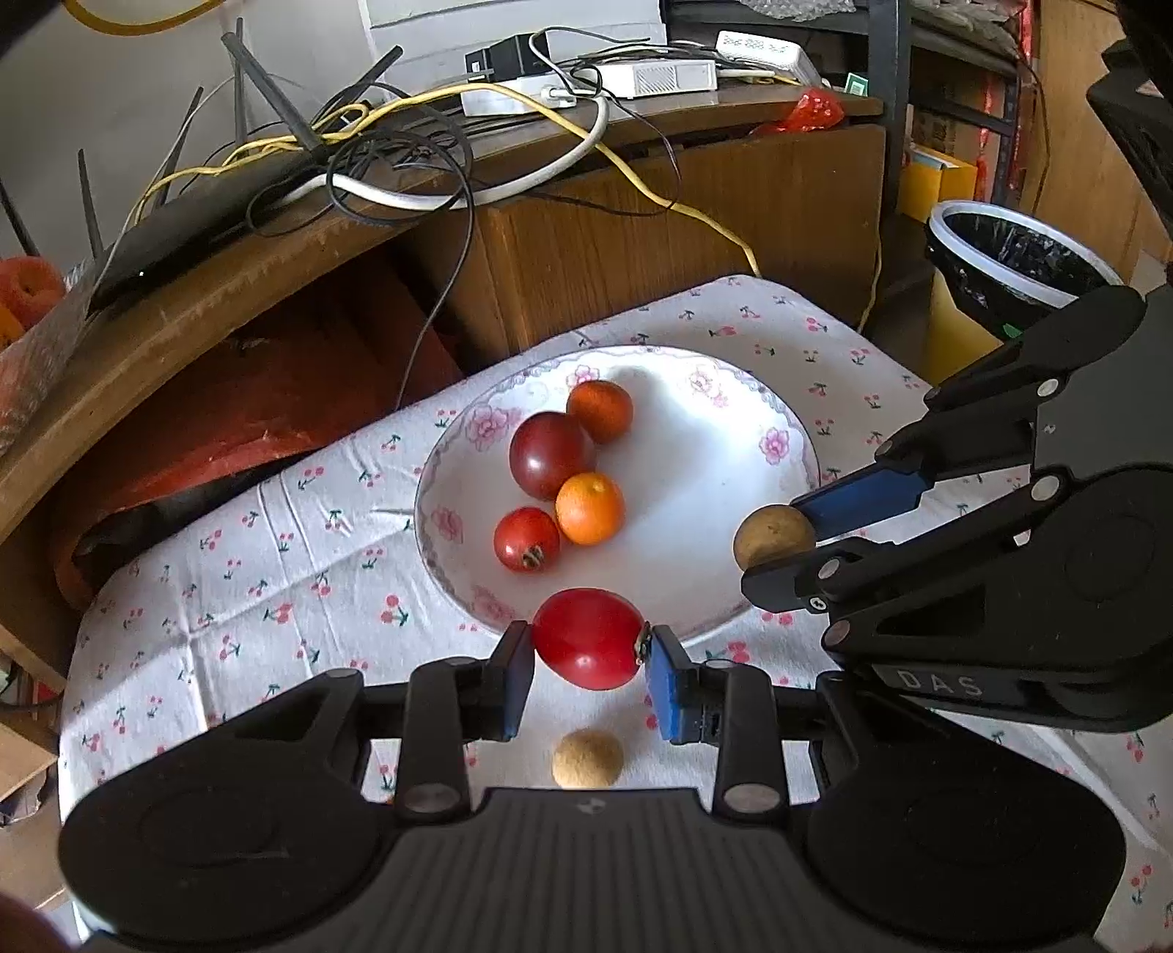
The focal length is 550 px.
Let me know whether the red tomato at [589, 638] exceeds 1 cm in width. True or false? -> True.
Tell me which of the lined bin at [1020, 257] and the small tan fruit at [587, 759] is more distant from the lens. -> The lined bin.
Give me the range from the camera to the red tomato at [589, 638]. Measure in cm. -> 14.0 cm.
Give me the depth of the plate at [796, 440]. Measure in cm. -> 23.4 cm.
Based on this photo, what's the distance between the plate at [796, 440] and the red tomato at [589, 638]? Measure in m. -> 0.148 m.
